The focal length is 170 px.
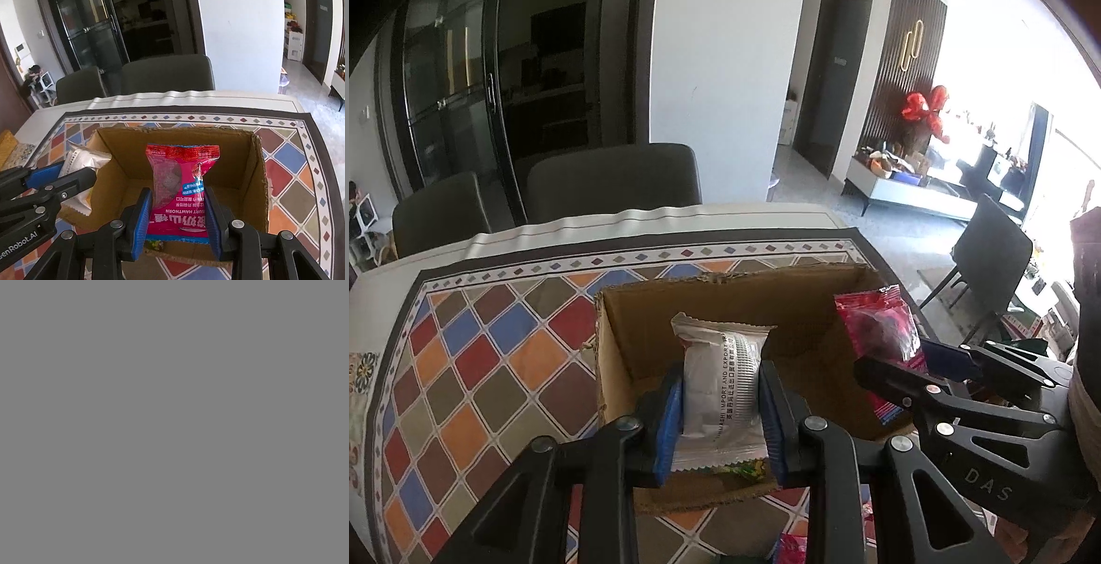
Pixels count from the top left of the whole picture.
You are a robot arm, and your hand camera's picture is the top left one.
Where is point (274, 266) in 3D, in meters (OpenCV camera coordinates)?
(0.046, 0.057, 0.050)

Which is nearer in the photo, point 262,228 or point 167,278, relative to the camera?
point 262,228

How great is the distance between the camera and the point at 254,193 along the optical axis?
17.3 centimetres

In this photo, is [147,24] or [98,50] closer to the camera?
[98,50]

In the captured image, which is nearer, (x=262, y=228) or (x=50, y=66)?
(x=262, y=228)

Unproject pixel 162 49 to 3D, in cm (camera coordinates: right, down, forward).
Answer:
(-20.7, -176.0, 295.6)

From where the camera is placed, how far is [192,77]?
1.884ft

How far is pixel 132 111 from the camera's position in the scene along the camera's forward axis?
0.555 metres

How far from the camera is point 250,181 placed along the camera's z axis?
20.3 centimetres

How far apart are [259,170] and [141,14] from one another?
369.1 cm

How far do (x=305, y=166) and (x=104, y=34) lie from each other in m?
1.739

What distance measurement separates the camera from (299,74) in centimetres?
201.9

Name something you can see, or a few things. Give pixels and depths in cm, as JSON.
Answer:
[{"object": "pink hawthorn snack packet", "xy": [182, 185], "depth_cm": 10.5}]

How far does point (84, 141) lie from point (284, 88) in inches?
72.84

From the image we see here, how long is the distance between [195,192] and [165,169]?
2.7 cm

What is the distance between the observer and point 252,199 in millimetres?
177

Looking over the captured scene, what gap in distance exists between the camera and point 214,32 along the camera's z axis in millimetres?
997

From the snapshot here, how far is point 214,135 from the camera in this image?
202mm
